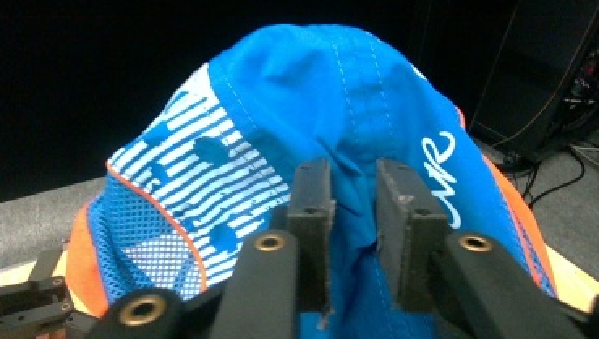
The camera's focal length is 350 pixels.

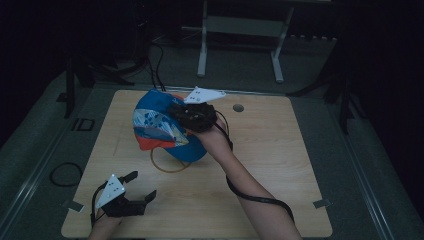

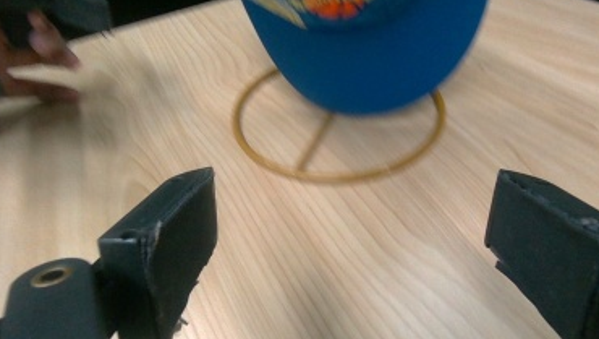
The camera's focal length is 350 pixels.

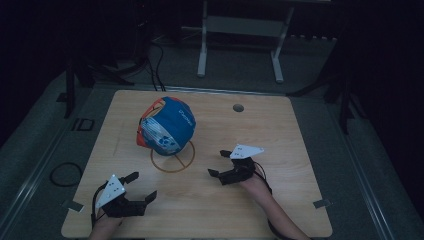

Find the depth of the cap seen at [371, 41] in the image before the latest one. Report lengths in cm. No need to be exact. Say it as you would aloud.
twenty-two centimetres
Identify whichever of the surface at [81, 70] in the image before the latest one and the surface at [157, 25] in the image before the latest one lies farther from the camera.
the surface at [157, 25] in the image before the latest one
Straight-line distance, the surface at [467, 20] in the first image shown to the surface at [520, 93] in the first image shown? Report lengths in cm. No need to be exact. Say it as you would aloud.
thirty-two centimetres
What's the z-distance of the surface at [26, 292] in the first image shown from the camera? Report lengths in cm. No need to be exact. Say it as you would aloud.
twenty-five centimetres
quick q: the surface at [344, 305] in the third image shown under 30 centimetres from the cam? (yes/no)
yes
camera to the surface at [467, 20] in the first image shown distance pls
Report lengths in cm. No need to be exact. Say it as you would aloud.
one hundred twenty centimetres
